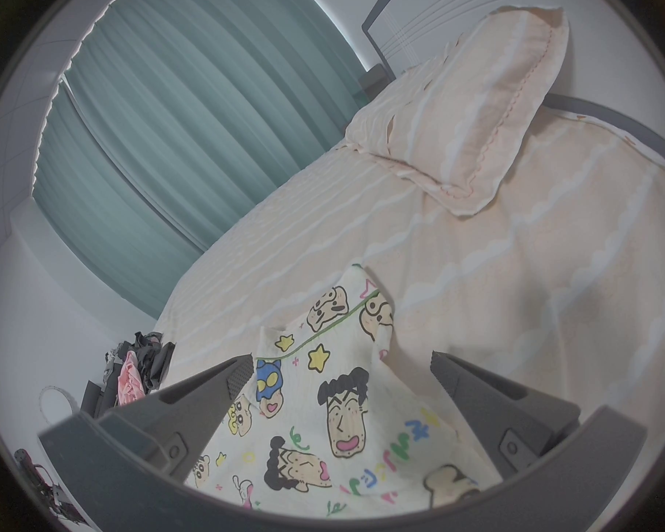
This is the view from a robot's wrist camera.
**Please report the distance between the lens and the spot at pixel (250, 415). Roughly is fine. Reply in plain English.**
Estimated at 6 in.

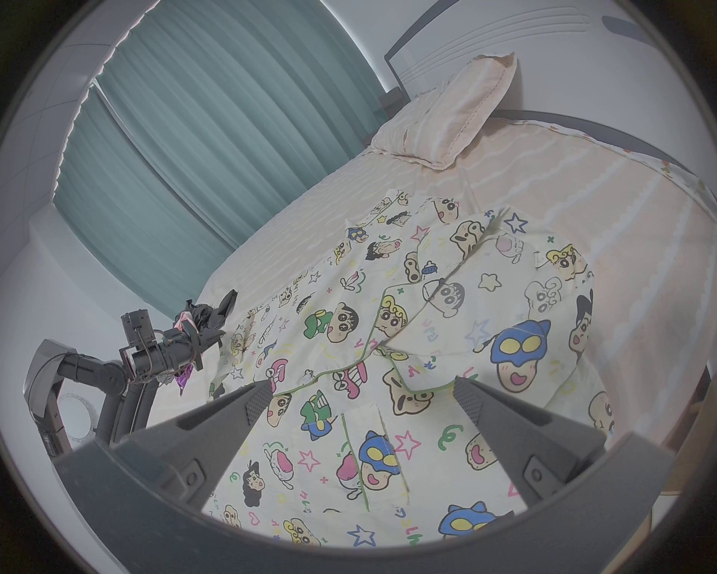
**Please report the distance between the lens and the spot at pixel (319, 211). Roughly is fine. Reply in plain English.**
Estimated at 26 in.

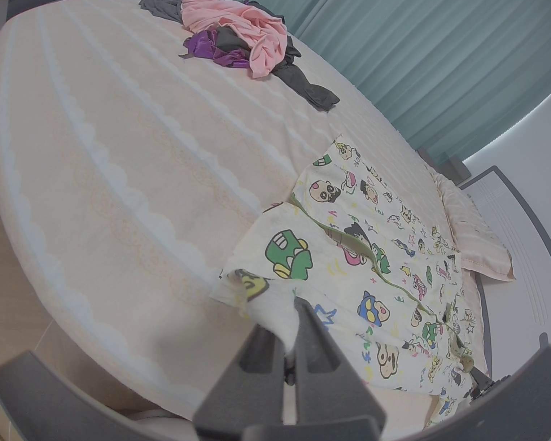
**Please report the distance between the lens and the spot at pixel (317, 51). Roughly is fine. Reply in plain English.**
Estimated at 42 in.

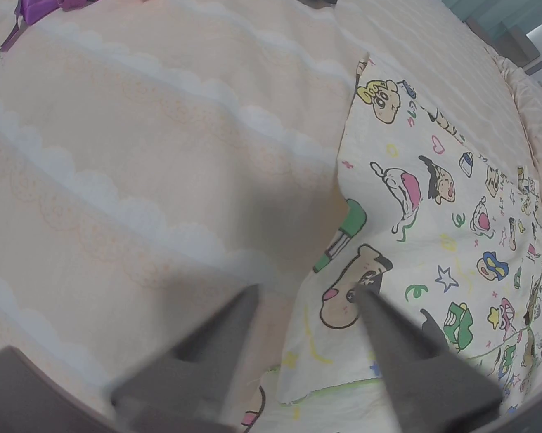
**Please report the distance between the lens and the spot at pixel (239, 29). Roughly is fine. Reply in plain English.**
Estimated at 5 in.

